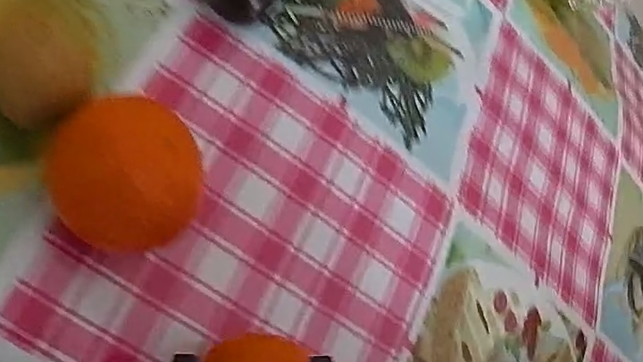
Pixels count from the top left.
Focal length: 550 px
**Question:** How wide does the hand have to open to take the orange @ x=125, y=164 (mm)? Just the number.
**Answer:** 39

